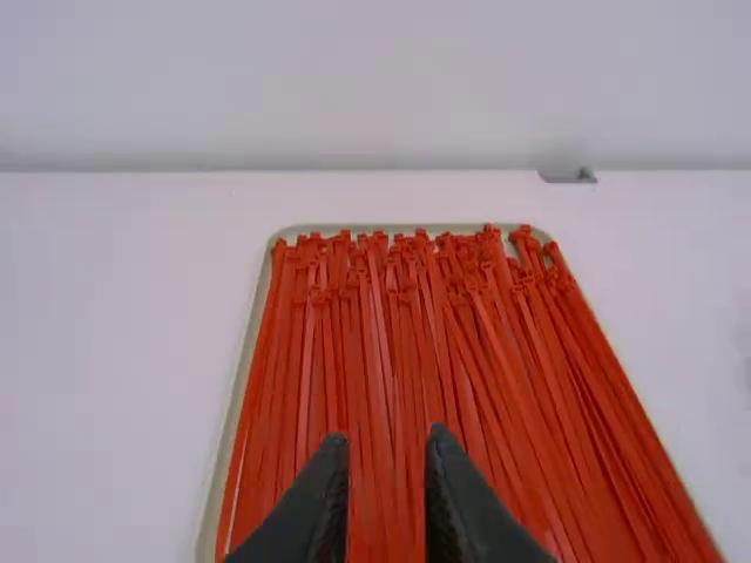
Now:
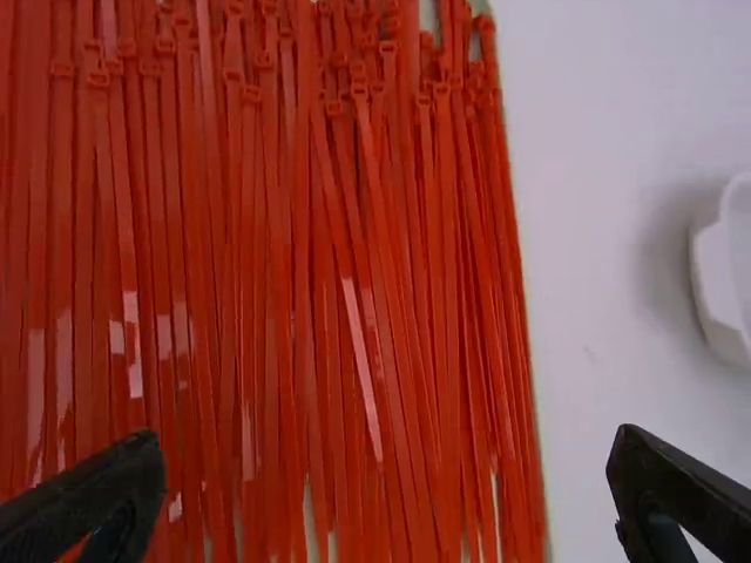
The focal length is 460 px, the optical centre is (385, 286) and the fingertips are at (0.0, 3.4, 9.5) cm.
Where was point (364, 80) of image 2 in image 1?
[474, 283]
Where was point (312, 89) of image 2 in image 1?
[442, 294]
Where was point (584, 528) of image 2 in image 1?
out of view
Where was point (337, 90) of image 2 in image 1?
[457, 293]
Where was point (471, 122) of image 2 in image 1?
[556, 297]
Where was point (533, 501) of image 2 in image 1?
out of view
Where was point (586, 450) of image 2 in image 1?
out of view
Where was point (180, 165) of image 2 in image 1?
[362, 342]
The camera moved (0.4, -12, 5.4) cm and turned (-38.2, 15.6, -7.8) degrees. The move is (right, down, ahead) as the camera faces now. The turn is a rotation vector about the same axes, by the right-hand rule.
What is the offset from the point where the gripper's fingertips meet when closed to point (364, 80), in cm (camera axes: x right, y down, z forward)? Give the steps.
In image 1: (474, 283)
Lens distortion: small
Corrected for the turn = (474, 283) rotated by (38.2, -15.6, 7.8) degrees = (374, -71)
Disparity in y = -71 - 80 = -151 px
Pixels from centre = -71 - 286 = -357 px
Depth = (focal length × move down - pixels from centre × move ahead) / disparity = (460 × (-12) - (-357) × 5.4) / (-151) = (-5520 - (-1927.8)) / (-151) = -3592.2 / (-151) = 23.8 cm
Right of the camera = (x - centre x) × depth / focal length = (364 - 385) × 23.8 / 460 = -1.1 cm
Down from the camera = (y - centre y) × depth / focal length = (80 - 286) × 23.8 / 460 = -10.7 cm
From the fingertips = (right, down, depth) - fingertips = (-1.1, -10.7, 23.8) - (0.0, 3.4, 9.5) = (-1.1, -14.1, 14.3) cm
Between the fingers? no
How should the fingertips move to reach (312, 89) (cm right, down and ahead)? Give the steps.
In image 1: (442, 294)
Lens distortion: small
Corrected for the turn = (442, 294) rotated by (38.2, -15.6, 7.8) degrees = (333, -64)
Disparity in y = -64 - 89 = -153 px
Pixels from centre = -64 - 286 = -350 px
Depth = (focal length × move down - pixels from centre × move ahead) / disparity = (460 × (-12) - (-350) × 5.4) / (-153) = (-5520 - (-1890)) / (-153) = -3630 / (-153) = 23.7 cm
Right of the camera = (x - centre x) × depth / focal length = (312 - 385) × 23.7 / 460 = -3.8 cm
Down from the camera = (y - centre y) × depth / focal length = (89 - 286) × 23.7 / 460 = -10.1 cm
From the fingertips = (right, down, depth) - fingertips = (-3.8, -10.1, 23.7) - (0.0, 3.4, 9.5) = (-3.8, -13.5, 14.2) cm
Between the fingers? no
